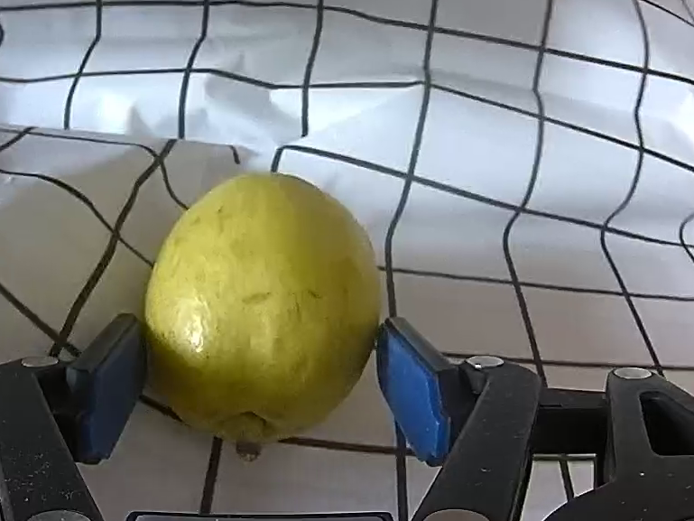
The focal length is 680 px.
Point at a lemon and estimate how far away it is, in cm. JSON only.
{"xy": [262, 299], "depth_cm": 13.1}
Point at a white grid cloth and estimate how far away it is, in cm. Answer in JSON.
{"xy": [593, 83], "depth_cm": 25.1}
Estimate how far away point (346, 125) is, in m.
0.24
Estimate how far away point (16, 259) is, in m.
0.15
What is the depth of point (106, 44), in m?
0.27
